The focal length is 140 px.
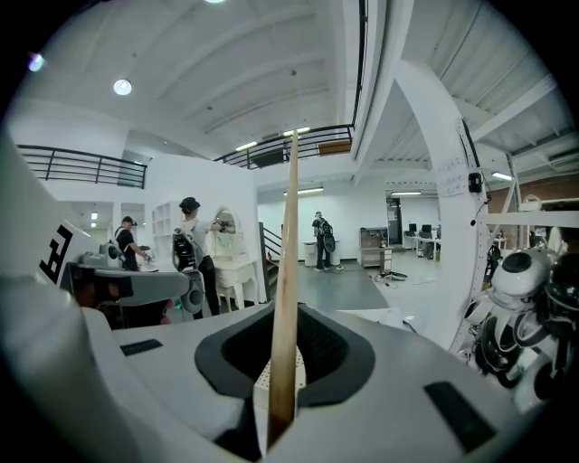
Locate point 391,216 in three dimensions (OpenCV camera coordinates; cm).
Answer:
(451.3, -87.7, 525.2)

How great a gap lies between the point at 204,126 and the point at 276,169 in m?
4.72

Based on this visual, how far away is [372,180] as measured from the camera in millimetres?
3756

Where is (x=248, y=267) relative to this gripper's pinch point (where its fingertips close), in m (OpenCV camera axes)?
(-0.545, 0.359, 1.641)

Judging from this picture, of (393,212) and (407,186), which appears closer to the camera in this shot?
(407,186)

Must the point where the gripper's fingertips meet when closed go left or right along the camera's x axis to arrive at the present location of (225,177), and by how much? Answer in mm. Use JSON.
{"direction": "left", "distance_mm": 1007}

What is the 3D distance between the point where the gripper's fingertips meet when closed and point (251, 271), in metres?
1.85

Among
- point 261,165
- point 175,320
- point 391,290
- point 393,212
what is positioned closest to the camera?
point 175,320

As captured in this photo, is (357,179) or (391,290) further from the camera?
(357,179)

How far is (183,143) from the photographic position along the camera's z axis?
4.22 m

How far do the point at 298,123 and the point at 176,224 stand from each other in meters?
6.28

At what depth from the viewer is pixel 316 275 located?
3.27 metres

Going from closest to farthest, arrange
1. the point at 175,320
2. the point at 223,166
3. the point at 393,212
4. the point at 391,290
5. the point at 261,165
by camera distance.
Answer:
the point at 175,320
the point at 223,166
the point at 391,290
the point at 261,165
the point at 393,212

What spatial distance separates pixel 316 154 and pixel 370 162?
4.673 ft

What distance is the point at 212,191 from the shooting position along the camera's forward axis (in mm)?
2021

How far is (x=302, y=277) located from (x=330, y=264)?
3.788 ft

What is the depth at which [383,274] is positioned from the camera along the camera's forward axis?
3.16 metres

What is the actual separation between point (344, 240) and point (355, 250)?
0.50 metres

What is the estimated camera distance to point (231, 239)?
6.491ft

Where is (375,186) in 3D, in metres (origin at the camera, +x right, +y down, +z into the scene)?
(2.701, -1.558, 3.750)

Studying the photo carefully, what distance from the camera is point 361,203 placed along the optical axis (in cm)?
389.9

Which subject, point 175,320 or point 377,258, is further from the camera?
point 377,258

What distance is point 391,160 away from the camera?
8.345ft

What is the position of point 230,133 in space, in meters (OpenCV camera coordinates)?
(-2.841, -4.900, 5.295)

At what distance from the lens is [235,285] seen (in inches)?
60.34

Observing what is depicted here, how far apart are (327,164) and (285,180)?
3.617 ft

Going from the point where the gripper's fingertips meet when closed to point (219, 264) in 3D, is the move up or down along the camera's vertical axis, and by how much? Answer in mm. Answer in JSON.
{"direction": "down", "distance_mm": 333}
